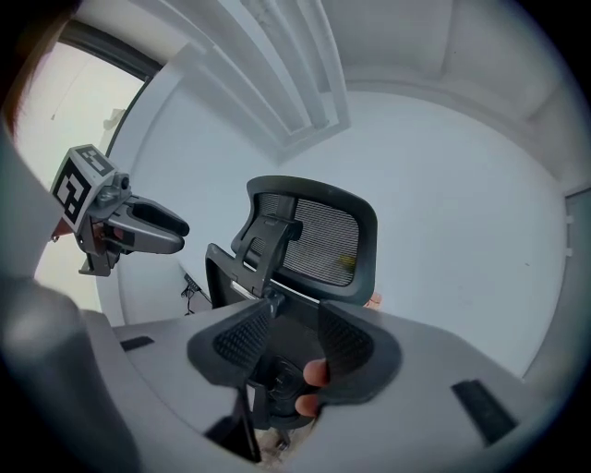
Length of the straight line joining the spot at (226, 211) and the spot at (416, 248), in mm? 1159 mm.
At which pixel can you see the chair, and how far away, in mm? (318, 240), 225 mm
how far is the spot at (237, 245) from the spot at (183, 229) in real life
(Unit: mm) 134 mm.
